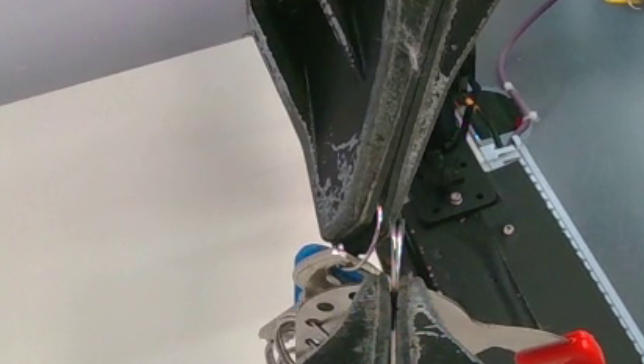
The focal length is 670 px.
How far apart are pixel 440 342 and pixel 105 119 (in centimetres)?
70.2

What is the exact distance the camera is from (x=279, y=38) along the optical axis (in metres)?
0.184

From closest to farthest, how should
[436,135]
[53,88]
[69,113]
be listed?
[436,135] → [69,113] → [53,88]

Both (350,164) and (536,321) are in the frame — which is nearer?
(350,164)

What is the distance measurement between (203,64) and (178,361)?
37.0 centimetres

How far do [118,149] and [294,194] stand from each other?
0.206 meters

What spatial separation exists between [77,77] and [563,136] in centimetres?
59.1

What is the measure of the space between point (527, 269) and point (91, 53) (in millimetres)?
595

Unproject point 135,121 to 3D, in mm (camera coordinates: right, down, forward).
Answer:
(-194, -64, 741)

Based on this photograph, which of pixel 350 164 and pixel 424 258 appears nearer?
pixel 350 164

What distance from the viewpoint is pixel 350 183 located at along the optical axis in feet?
0.487

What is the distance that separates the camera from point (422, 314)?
0.116 m

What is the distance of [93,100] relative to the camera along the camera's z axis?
2.549 ft

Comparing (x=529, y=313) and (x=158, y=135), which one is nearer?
(x=529, y=313)

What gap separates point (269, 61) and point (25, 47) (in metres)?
0.736

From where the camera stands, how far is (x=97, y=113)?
759mm

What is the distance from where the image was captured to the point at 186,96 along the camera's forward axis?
29.72 inches

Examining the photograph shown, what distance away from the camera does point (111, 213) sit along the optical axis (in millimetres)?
660

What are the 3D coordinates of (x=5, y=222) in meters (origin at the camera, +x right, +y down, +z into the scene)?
(-0.299, 0.040, 0.678)

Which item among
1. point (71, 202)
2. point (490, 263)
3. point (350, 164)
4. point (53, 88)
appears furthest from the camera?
point (53, 88)

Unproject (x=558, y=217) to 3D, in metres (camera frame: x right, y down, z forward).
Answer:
(0.201, 0.030, 0.550)

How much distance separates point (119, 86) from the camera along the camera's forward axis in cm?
78.6

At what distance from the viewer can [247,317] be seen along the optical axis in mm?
552
